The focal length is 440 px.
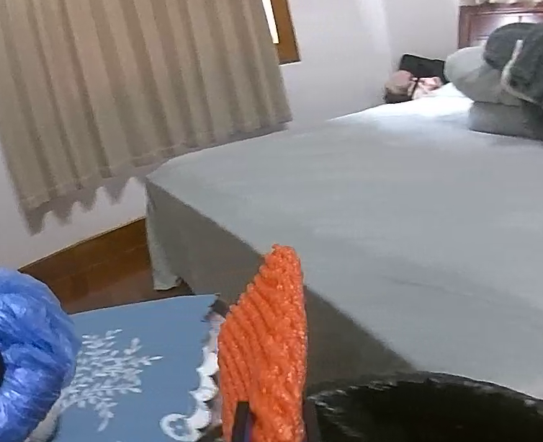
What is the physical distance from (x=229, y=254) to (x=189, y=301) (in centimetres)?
48.1

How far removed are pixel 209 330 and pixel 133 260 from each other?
190.1cm

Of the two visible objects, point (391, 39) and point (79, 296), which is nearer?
point (79, 296)

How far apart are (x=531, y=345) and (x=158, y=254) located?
1.599 meters

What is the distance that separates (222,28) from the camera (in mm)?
2231

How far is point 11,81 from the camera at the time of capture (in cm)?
183.4

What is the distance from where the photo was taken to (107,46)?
6.583ft

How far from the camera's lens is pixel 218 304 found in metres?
0.551

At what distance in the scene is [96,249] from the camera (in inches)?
87.51

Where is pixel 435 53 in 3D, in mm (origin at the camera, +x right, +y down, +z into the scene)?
(1080, -1174, 2706)

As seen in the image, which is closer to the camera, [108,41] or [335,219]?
[335,219]

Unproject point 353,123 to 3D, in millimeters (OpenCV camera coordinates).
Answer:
(349, -430, 1871)

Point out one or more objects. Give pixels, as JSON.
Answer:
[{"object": "orange foam net sleeve", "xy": [269, 384]}]

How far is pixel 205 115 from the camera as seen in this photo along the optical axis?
90.30 inches

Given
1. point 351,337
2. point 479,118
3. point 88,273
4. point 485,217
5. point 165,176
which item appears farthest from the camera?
point 88,273

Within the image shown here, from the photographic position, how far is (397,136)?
1.491 m

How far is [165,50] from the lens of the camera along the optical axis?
83.87 inches

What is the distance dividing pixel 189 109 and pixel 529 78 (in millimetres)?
1655
